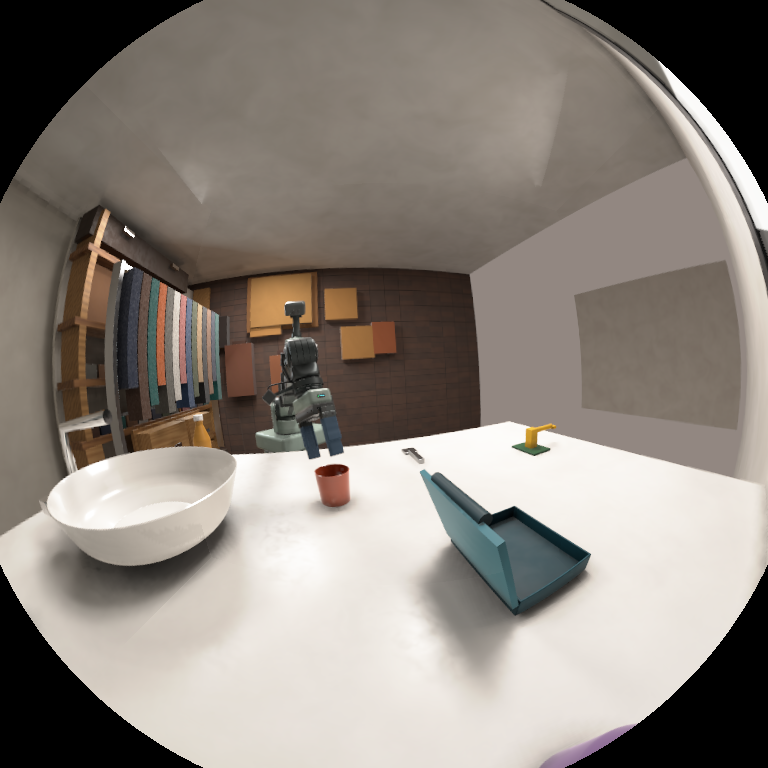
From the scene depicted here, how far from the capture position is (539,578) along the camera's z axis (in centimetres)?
21.6

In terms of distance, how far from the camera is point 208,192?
1268mm

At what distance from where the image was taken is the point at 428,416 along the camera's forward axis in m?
3.795

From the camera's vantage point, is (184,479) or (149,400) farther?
(149,400)

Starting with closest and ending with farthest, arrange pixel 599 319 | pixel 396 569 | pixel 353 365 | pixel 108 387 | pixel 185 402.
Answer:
pixel 396 569, pixel 108 387, pixel 185 402, pixel 353 365, pixel 599 319

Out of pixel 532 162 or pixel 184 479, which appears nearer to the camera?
pixel 184 479

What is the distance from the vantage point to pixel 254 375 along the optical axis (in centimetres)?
316.3

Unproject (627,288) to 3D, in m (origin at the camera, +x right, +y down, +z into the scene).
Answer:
(4.879, -1.914, 3.202)

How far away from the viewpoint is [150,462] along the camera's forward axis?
17.76 inches

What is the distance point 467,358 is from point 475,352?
0.614ft

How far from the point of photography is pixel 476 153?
1.208 meters

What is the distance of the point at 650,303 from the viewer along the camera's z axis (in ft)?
9.004

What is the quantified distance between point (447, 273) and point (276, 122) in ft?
11.119

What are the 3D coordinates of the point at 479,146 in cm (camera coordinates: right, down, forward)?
(65.7, -163.5, 113.0)

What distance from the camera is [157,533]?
0.640 ft

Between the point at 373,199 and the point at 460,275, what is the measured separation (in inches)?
94.83

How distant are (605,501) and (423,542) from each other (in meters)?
0.377

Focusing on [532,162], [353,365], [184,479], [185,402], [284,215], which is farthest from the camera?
[353,365]

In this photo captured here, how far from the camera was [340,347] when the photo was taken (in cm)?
346.3

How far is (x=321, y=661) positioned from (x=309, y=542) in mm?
233

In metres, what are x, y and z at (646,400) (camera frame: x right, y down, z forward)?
(5.087, 0.320, 3.074)

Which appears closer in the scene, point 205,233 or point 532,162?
point 532,162

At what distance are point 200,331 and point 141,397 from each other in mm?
1115
